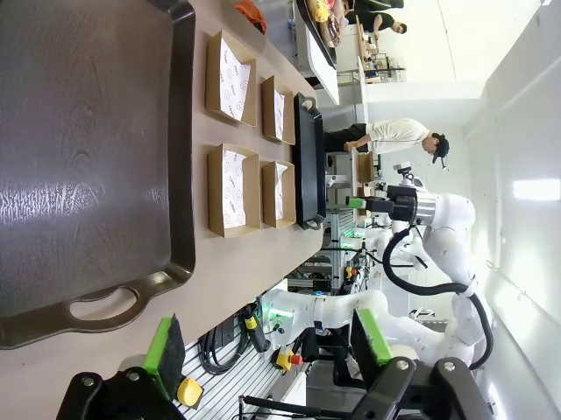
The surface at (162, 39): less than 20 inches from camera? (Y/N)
Y
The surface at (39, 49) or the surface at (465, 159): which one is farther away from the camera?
surface at (465, 159)
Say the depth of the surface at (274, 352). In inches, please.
43.5
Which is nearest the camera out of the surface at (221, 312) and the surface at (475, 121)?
surface at (221, 312)
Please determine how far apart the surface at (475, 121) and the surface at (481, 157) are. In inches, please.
21.1
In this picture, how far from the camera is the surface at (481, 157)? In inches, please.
136.3
